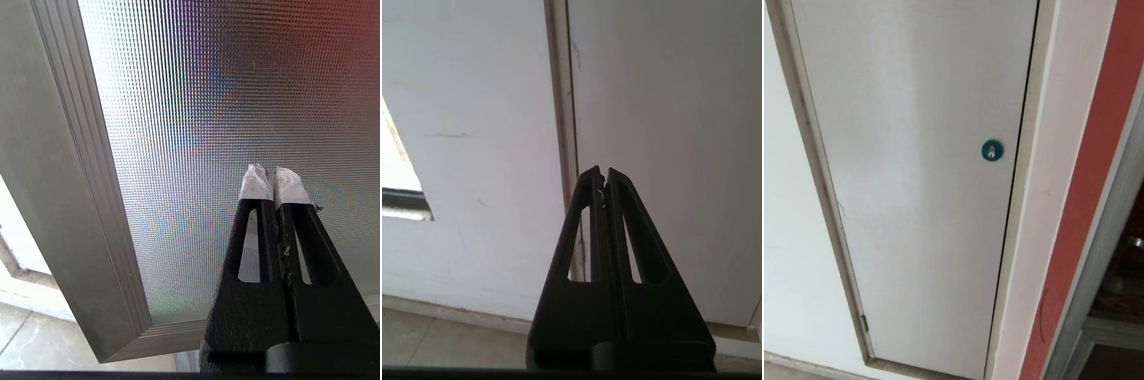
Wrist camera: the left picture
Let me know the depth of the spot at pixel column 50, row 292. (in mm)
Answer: Approximately 1158 mm.
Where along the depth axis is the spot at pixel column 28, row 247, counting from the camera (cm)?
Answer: Approximately 108.1 cm.
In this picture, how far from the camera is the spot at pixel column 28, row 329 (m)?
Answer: Approximately 1.222 m.
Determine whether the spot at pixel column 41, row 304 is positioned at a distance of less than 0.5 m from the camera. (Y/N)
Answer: N.
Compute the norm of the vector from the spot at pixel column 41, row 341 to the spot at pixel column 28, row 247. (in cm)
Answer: Approximately 34.3 cm.
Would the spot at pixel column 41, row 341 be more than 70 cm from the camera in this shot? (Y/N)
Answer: Y.
